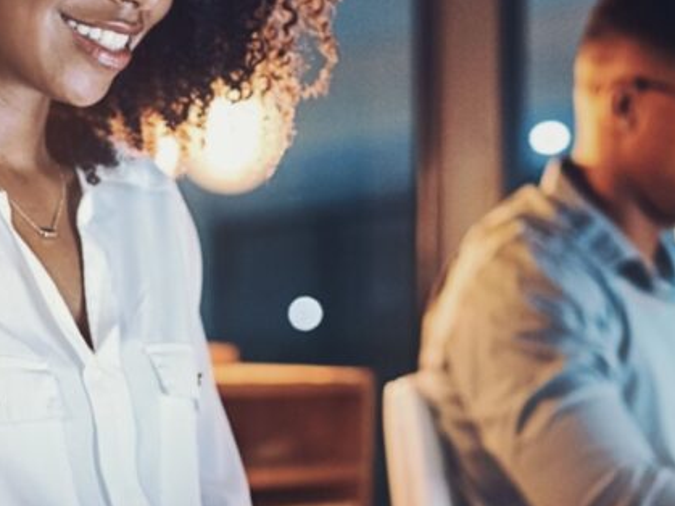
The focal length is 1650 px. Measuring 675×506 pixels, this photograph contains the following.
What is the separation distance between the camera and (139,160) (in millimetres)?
1706

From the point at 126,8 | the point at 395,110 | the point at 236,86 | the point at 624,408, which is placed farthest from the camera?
the point at 395,110

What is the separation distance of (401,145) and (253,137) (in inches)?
14.5

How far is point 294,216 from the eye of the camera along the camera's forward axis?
930cm

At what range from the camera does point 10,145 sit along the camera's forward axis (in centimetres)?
155

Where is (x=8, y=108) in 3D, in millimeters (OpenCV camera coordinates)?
(-309, -135, 1543)

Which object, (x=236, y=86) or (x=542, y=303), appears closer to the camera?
(x=236, y=86)

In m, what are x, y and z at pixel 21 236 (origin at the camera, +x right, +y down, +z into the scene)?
(-0.29, -0.02, 1.52)

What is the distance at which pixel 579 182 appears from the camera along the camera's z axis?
2.82 metres

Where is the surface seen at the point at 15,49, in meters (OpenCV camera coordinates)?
(-0.29, -0.18, 1.47)

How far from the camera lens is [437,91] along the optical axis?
338cm

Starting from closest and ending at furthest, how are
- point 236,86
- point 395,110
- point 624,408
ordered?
point 236,86
point 624,408
point 395,110

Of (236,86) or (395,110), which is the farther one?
(395,110)

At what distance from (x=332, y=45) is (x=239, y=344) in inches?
273

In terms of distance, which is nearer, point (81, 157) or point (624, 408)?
point (81, 157)

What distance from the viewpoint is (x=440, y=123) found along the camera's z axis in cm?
338

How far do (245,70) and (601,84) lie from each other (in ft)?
3.79

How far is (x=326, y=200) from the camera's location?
906 cm

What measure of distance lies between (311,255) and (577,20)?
220cm

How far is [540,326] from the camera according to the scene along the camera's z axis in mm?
2451

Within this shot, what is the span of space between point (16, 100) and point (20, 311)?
0.22 metres

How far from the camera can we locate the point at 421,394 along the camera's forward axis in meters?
2.28

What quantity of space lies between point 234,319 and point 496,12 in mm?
5652
